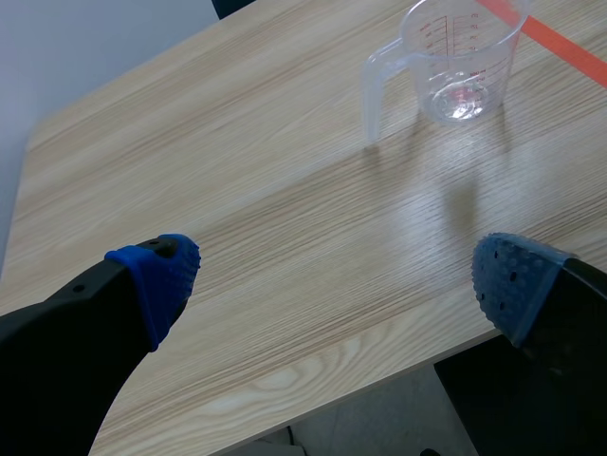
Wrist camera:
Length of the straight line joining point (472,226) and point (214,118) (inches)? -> Roughly 13.1 inches in a straight line.
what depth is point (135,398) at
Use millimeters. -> Point (135,398) sits about 309 millimeters away.
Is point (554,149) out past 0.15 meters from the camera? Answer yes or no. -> Yes.
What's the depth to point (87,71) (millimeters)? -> The depth is 680 millimeters.
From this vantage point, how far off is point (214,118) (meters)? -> Depth: 0.466 meters.
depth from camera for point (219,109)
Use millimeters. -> It's 473 millimeters away.
